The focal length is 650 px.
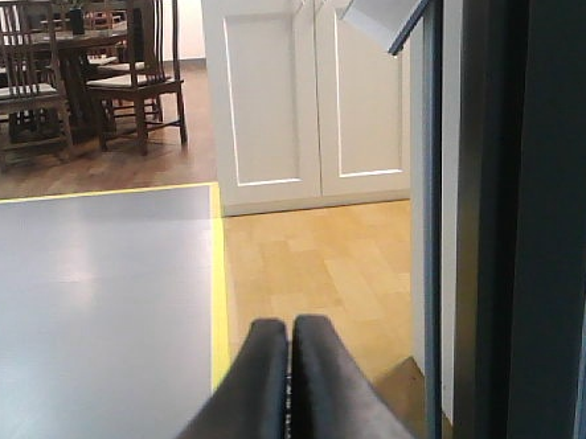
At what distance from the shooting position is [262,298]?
2014 millimetres

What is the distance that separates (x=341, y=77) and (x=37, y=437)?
5.278 ft

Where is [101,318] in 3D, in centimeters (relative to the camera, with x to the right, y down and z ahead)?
(-59.0, 30.5, 200.4)

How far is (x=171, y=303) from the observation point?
2.044 m

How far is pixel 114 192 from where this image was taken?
9.898 feet

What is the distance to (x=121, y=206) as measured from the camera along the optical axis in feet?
9.270

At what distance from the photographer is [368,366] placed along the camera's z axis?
5.392ft

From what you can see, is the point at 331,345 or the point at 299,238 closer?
the point at 331,345

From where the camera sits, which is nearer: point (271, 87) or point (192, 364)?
point (192, 364)

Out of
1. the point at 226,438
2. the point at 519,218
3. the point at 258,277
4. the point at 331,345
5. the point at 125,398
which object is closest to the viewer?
the point at 226,438

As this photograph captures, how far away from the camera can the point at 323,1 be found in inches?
93.29

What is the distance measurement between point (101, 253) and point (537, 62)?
2331mm

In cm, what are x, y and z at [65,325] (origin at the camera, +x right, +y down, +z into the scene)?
(-69.0, 32.4, 197.8)

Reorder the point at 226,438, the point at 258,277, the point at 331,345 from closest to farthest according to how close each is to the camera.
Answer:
the point at 226,438 < the point at 331,345 < the point at 258,277

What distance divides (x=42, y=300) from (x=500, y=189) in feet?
6.710

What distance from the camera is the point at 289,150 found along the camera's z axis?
99.88 inches

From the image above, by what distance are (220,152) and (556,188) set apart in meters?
2.274

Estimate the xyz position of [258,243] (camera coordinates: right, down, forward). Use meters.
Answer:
(-0.127, 0.092, 2.369)

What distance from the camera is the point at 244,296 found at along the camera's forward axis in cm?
203.2

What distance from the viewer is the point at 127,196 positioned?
294.4 cm

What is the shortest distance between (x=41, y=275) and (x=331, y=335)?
2.363 meters

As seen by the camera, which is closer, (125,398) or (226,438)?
(226,438)

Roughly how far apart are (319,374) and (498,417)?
0.295 meters
